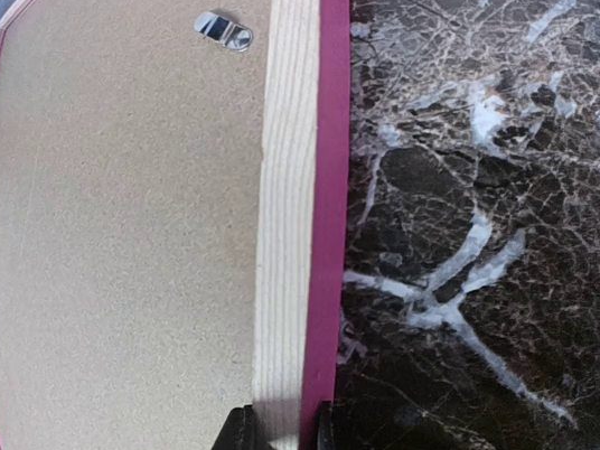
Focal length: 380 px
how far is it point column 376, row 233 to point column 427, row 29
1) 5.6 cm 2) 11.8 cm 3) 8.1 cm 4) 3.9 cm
1
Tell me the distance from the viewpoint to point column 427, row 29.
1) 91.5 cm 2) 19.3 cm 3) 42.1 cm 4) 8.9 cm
4
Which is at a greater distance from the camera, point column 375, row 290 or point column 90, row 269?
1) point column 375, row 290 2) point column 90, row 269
2
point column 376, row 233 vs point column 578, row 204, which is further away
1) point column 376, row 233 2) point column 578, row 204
1
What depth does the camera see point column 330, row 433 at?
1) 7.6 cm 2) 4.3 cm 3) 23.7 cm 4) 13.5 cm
1
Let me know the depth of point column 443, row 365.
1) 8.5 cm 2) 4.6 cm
1
